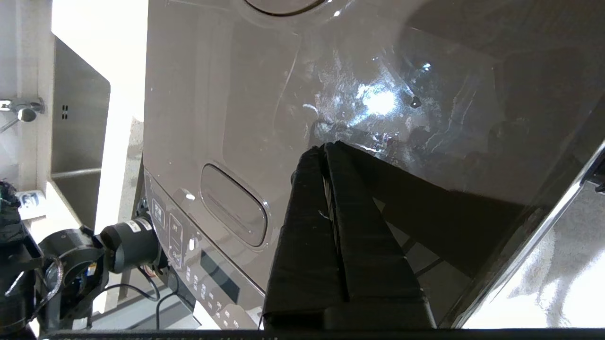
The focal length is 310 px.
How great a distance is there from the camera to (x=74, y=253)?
0.442 m

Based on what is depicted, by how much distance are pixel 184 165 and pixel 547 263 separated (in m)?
0.285

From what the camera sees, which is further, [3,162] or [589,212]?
[3,162]

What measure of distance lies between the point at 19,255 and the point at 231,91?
0.429m

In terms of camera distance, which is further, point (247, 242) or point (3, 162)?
point (3, 162)

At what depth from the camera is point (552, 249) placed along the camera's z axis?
216 mm

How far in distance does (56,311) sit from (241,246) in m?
0.433

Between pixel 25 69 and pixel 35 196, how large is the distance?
396 mm

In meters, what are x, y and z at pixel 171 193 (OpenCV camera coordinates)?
(-0.115, 0.020, 0.262)

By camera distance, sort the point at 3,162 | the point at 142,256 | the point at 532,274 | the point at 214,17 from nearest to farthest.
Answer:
the point at 214,17 → the point at 532,274 → the point at 142,256 → the point at 3,162

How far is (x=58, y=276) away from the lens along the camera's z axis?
429mm

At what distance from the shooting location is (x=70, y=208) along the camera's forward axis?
3.010ft

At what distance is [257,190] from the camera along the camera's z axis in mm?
187

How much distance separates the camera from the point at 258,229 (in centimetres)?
19.1

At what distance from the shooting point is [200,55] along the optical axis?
0.196 meters

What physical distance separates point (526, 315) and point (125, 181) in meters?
0.822

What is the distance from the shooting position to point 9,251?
39.6 cm

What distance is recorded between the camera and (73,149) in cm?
101.7

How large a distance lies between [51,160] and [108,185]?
0.354 meters

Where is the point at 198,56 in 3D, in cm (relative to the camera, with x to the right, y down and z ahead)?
(-6.9, -7.5, 19.8)

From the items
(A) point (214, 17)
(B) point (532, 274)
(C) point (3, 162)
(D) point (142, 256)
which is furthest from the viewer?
(C) point (3, 162)

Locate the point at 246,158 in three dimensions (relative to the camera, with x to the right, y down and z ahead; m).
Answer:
(-0.036, -0.007, 0.190)

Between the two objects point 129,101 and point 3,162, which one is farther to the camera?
point 3,162
